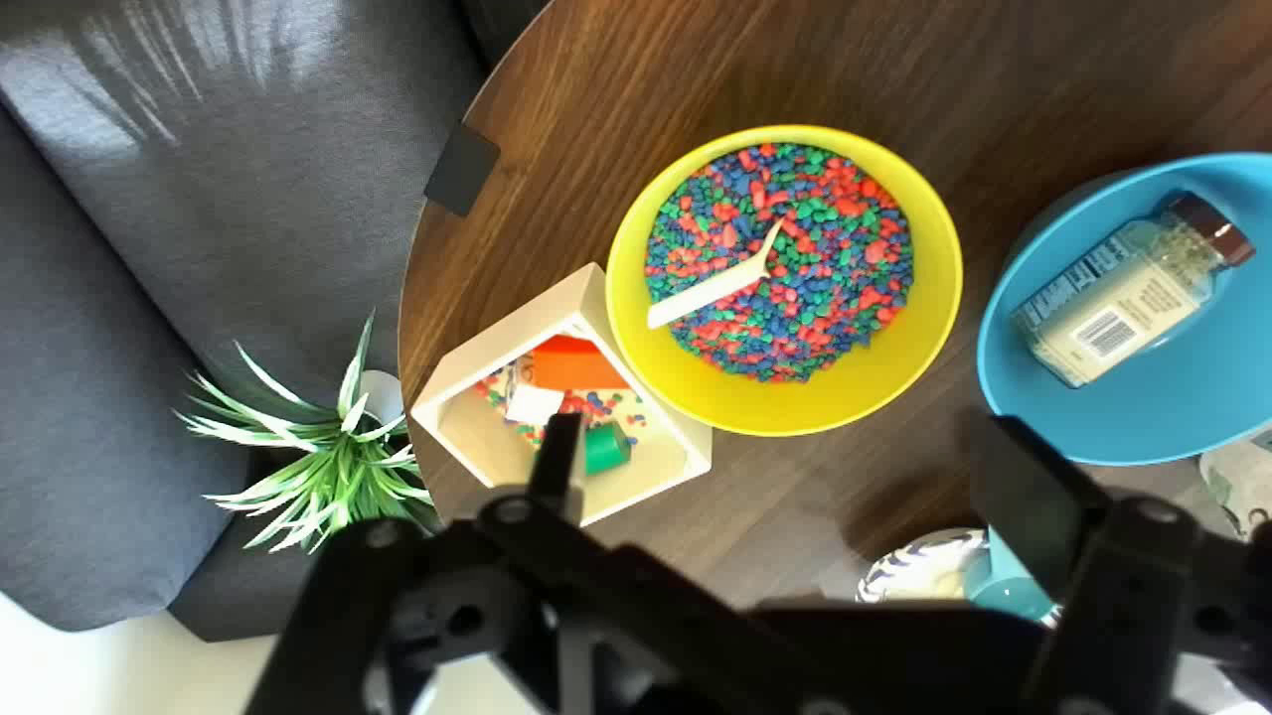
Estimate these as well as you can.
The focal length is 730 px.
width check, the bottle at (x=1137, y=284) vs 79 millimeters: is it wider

nope

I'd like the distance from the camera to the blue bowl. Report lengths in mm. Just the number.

410

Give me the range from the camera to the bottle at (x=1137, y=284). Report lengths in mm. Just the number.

364

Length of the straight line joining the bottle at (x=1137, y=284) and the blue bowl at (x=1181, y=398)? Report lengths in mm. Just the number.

94

